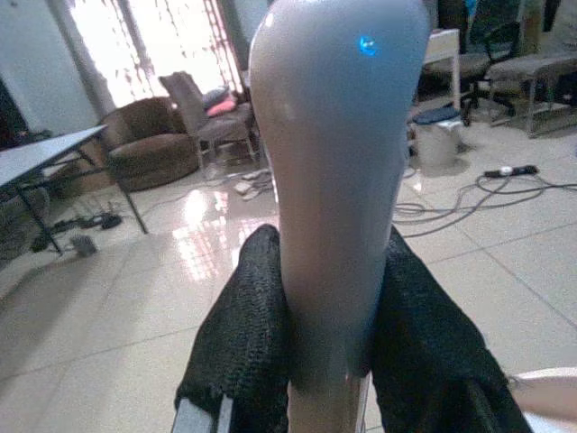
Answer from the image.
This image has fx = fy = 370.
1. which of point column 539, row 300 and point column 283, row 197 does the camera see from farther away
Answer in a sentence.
That's point column 539, row 300.
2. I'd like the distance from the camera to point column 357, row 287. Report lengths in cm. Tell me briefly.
Roughly 6.5 cm.
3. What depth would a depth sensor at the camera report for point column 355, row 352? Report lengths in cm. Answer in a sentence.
I'd say 7.3 cm.
